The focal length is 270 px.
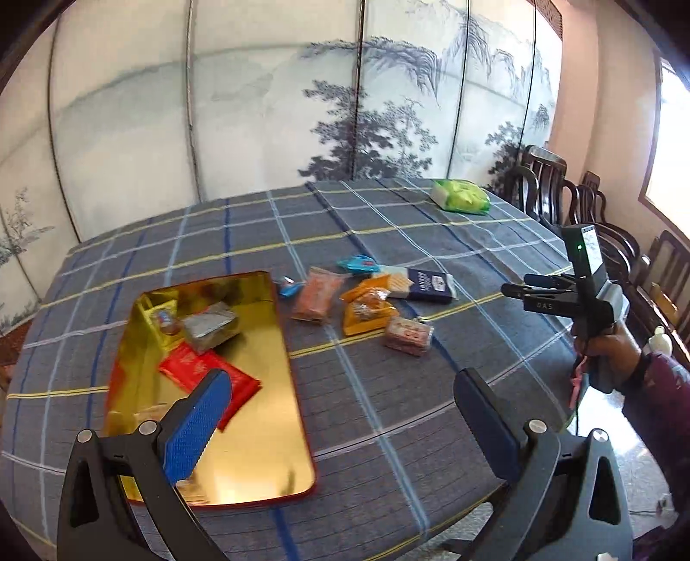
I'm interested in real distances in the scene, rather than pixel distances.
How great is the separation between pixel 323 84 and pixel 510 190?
3.578ft

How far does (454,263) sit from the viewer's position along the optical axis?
0.41 meters

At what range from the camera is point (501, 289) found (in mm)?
336

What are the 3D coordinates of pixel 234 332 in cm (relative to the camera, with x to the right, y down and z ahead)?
(-12.0, 4.3, 27.5)

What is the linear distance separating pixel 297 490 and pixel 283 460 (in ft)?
0.10

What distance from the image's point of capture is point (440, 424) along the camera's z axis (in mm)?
214

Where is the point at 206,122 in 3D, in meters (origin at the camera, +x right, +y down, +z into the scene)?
(-0.380, -0.475, 0.554)

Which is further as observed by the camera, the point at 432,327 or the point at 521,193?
the point at 521,193

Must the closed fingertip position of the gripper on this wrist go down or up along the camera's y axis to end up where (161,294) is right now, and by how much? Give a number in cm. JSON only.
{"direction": "up", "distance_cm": 3.4}

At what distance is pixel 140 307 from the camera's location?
0.25 m

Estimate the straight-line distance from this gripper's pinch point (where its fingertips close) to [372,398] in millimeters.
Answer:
126

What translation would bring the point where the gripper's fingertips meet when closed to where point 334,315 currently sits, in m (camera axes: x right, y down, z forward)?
(-0.010, -0.009, 0.183)

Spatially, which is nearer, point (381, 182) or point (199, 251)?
point (199, 251)

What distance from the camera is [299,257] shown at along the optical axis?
0.40 m

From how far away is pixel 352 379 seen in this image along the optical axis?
0.25 metres

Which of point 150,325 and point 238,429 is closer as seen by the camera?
point 238,429

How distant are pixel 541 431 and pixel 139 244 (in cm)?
62.8

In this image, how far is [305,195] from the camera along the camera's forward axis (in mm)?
600

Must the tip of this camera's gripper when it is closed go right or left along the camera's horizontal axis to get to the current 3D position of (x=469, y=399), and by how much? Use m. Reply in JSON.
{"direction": "right", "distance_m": 0.048}

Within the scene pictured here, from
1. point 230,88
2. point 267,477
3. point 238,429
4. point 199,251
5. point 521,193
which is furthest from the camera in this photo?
point 521,193

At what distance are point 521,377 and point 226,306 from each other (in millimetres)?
352

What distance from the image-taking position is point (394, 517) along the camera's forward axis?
0.15 metres

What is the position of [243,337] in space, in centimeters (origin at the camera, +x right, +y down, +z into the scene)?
(-11.2, 4.9, 28.1)

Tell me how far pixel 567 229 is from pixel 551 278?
0.12m

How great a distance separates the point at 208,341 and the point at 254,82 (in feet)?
2.29

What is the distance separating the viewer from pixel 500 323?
315 mm

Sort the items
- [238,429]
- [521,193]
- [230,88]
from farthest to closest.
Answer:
[521,193]
[230,88]
[238,429]
